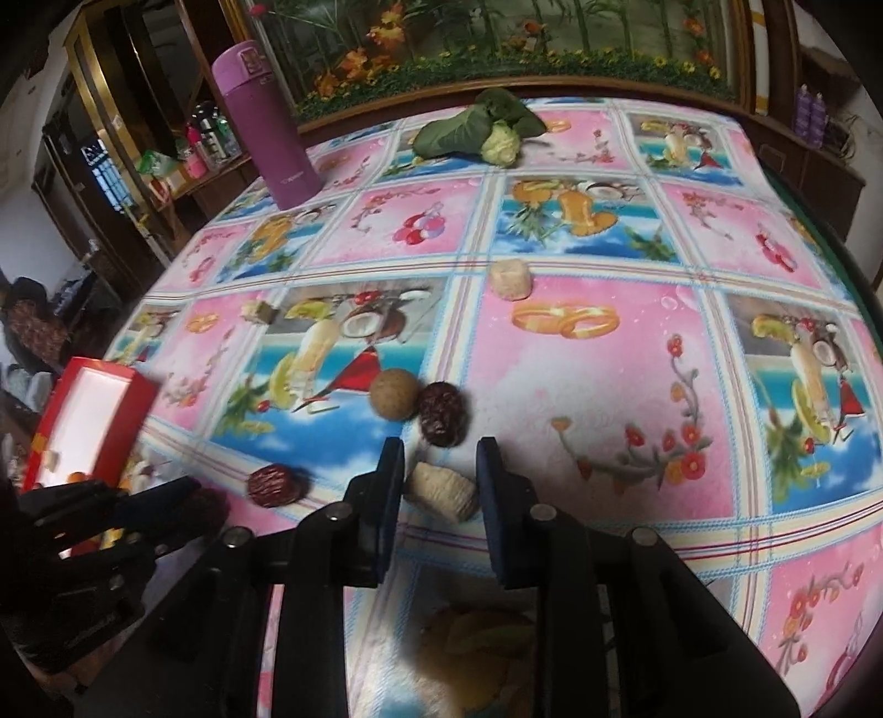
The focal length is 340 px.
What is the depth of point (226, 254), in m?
0.335
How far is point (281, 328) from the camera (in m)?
0.212
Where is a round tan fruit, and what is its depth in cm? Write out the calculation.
Position in the image: (392, 394)
Edge pixels: (389, 421), (399, 368)
Size in the image = √((399 − 389)² + (421 − 368)²) = 54 px
True size ≈ 2.2 cm
Depth = focal length × true size / size in the image = 340 × 2.2 / 54 = 13.9 cm
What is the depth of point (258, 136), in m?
0.279
